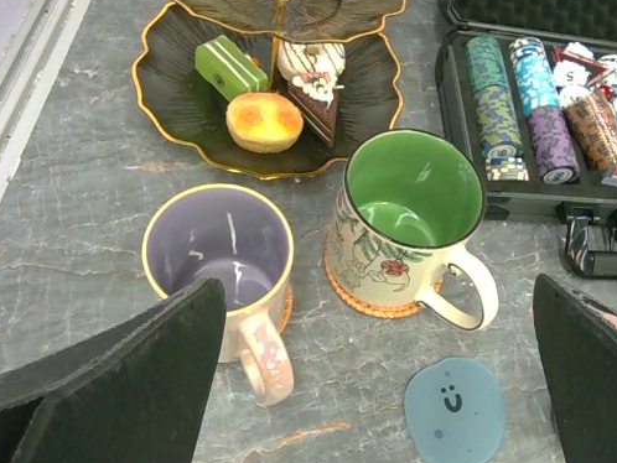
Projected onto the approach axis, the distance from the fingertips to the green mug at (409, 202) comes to 22.8 cm.
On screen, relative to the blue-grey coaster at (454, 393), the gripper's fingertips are higher.
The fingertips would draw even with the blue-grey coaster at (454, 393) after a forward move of 8.5 cm.
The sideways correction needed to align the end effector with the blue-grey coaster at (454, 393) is 5.9 cm to the right.
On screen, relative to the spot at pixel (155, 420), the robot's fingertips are higher.
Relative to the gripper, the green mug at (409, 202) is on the right.
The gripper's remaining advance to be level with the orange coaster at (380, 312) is 14.3 cm.
